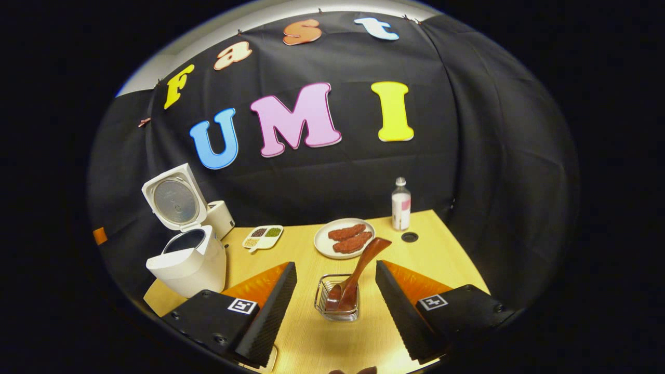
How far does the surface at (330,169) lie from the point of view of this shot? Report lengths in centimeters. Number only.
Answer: 68.8
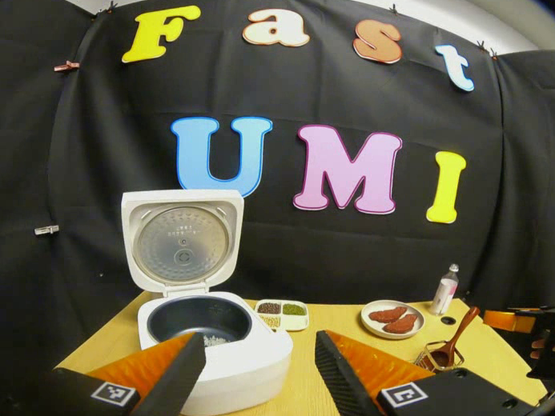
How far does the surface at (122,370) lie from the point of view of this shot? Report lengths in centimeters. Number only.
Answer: 7.9
